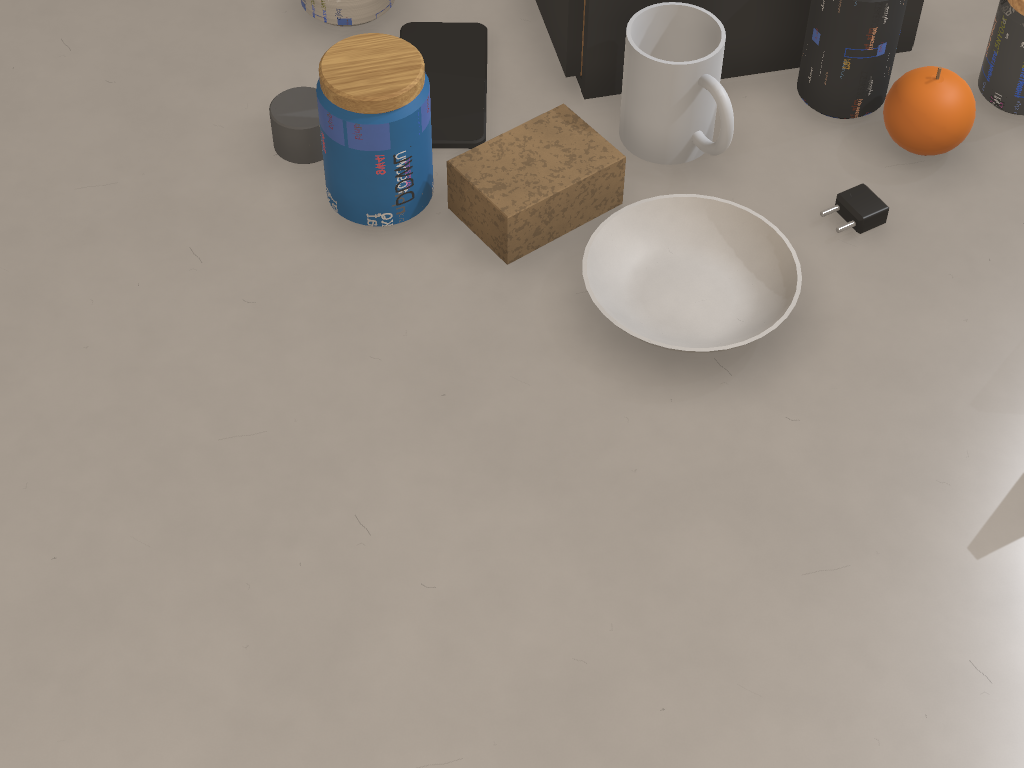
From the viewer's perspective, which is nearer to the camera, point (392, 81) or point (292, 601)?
point (292, 601)

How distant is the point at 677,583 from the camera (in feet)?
3.424

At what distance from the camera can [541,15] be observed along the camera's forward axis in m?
1.384

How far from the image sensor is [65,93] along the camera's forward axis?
1336 mm

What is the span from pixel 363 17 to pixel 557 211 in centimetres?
28.6

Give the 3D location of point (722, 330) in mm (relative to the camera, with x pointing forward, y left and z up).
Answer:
(1173, -145, 37)

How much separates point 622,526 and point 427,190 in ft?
1.026

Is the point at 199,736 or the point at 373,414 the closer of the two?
the point at 199,736

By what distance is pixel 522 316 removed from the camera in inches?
46.69

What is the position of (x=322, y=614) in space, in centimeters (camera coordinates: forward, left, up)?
(102.7, 11.4, -13.9)

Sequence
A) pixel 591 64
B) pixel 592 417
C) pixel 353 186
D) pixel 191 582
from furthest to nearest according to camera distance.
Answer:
pixel 591 64, pixel 353 186, pixel 592 417, pixel 191 582

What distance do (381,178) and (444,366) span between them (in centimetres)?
14.7

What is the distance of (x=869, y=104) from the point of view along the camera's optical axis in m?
1.310

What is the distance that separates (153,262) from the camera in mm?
1217

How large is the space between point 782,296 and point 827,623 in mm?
252

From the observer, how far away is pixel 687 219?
4.016 feet

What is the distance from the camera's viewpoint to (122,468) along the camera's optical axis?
109.7 centimetres
